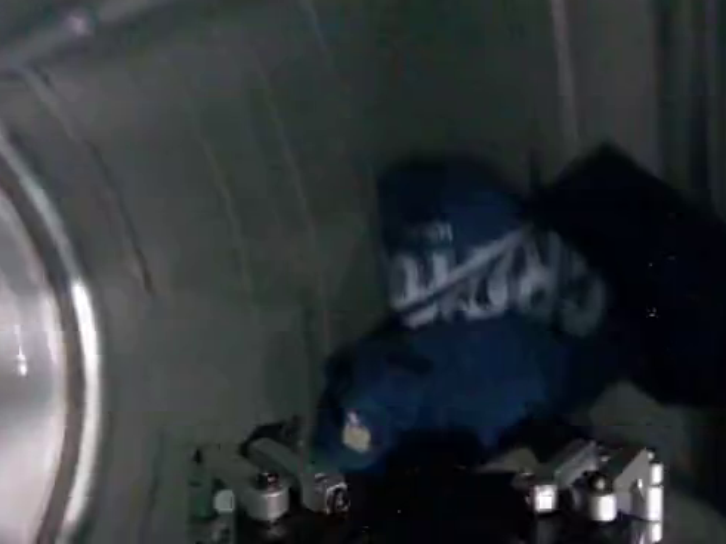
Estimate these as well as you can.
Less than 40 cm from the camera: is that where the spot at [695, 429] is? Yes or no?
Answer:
Yes.
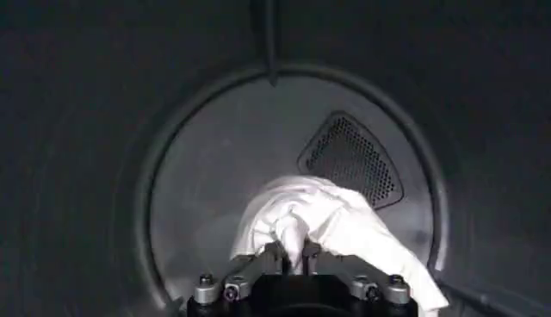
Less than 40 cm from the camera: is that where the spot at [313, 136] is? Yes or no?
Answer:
No.
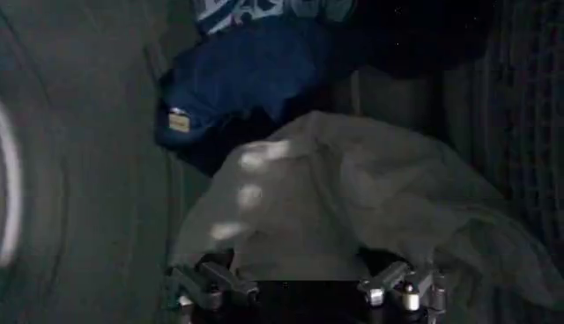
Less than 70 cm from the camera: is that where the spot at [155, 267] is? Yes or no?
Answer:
Yes.
